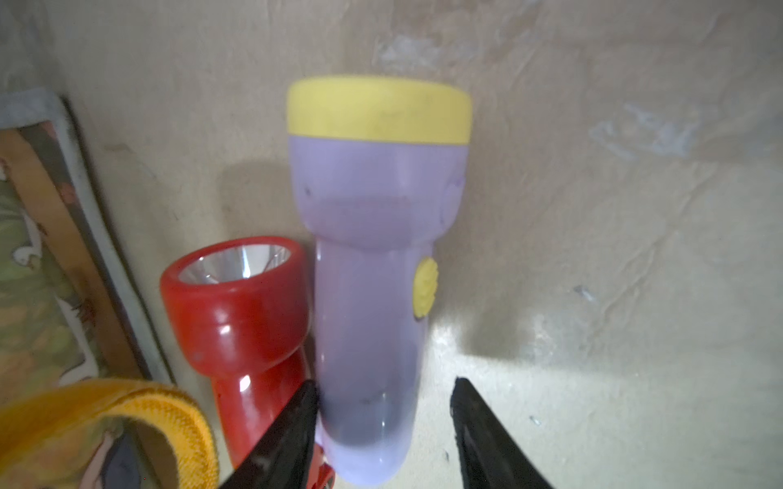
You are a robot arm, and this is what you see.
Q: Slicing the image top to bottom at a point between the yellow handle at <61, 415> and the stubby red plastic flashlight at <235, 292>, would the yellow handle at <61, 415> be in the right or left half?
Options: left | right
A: left
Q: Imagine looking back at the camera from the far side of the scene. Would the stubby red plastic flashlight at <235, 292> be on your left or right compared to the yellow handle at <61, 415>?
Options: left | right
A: left
